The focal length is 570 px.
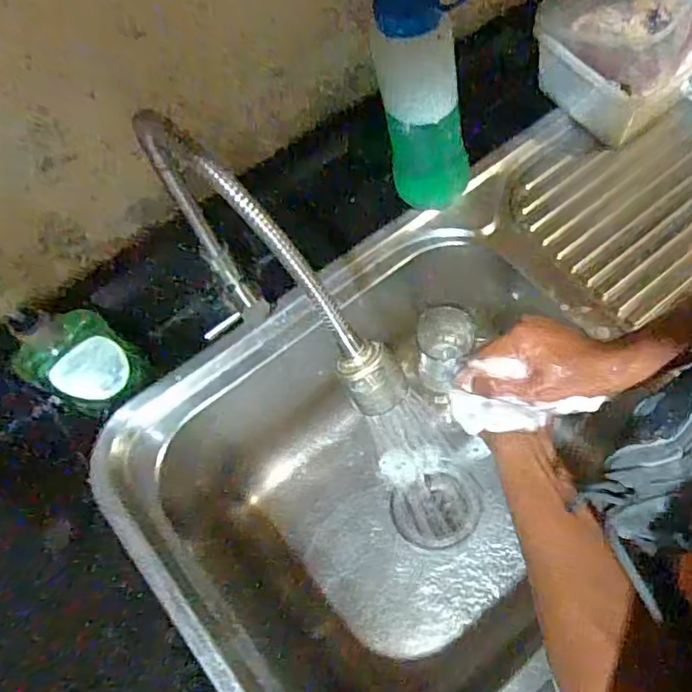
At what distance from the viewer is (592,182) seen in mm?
681

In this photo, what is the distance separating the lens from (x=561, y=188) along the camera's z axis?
682mm

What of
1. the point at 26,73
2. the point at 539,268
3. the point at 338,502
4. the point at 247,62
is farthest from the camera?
the point at 338,502

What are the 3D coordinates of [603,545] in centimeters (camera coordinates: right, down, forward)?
(17.5, 13.5, 34.9)

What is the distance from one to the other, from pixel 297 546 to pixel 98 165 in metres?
0.46

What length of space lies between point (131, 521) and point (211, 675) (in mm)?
164

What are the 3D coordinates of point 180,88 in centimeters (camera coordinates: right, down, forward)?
(-12.8, -20.8, 55.1)

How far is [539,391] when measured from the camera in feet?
1.39

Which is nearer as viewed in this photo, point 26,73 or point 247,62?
point 26,73

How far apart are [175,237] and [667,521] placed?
52.2 cm

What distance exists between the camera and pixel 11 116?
489 millimetres

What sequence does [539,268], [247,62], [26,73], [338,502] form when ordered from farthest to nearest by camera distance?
[338,502] > [539,268] > [247,62] > [26,73]

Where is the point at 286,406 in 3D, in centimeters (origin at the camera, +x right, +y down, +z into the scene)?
(-7.0, 8.6, 78.5)

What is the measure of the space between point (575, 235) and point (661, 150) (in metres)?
0.17

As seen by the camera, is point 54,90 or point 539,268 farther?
point 539,268

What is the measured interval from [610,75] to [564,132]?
8.7cm

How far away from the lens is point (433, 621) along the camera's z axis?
0.65 metres

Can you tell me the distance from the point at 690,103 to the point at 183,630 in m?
0.82

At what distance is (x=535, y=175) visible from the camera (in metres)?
0.70

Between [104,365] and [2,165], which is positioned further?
[104,365]

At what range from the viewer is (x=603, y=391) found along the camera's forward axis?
41.2cm

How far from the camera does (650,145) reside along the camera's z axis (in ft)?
2.25

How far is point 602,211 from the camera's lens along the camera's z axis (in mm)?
661
